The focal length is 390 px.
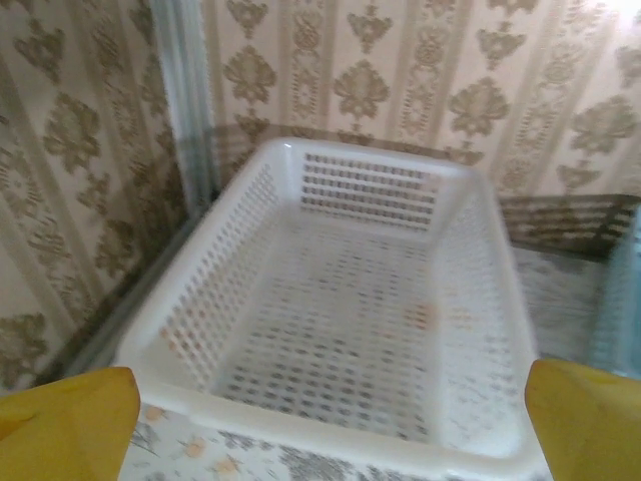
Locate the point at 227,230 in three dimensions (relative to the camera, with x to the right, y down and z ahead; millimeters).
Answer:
(-88, -9, 359)

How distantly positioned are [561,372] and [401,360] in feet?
0.970

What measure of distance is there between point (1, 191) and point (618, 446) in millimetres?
381

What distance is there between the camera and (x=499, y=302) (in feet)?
0.998

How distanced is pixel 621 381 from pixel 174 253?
0.513 metres

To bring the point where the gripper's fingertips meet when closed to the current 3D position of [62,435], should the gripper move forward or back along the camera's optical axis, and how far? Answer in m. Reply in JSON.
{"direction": "back", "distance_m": 0.024}

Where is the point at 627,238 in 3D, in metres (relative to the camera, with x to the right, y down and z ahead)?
(0.341, -0.002, 0.434)

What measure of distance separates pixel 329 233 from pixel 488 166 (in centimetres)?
22.3

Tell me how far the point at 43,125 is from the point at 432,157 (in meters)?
0.419

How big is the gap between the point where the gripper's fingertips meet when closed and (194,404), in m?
0.156

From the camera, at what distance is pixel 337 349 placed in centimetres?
36.9

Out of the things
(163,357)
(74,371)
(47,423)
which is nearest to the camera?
(47,423)

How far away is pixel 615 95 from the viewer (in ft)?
1.384

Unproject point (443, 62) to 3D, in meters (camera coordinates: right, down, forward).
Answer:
(0.135, -0.202, 0.438)

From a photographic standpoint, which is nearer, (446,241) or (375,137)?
(446,241)

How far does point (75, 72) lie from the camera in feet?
1.117

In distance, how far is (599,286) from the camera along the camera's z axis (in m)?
0.465

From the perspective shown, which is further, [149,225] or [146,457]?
[149,225]

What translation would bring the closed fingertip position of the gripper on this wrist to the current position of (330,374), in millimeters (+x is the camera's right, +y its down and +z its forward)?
(4, 84, 254)

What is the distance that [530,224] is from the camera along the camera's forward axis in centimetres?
53.8

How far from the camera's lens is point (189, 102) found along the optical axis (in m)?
0.499

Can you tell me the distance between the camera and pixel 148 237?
0.500 m

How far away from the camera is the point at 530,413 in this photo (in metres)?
0.094

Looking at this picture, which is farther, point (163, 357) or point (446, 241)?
point (446, 241)

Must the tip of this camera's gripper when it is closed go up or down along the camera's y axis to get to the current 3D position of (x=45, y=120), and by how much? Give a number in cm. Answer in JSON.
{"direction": "up", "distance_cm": 13.4}

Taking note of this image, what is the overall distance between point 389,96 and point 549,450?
1.470ft

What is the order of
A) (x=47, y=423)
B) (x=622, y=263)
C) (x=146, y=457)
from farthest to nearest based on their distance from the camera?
(x=622, y=263) > (x=146, y=457) > (x=47, y=423)
